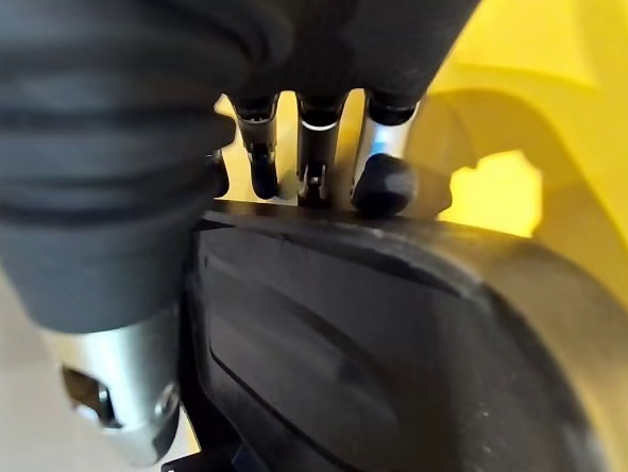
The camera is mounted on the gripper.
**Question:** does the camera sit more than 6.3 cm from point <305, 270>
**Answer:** yep

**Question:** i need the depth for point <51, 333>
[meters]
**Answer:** 0.063 m

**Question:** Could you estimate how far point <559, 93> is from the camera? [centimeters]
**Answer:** 10.6 cm

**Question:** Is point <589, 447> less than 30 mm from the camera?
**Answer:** nope

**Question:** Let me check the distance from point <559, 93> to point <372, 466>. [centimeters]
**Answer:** 11.9 cm

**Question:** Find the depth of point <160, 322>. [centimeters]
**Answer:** 7.4 cm

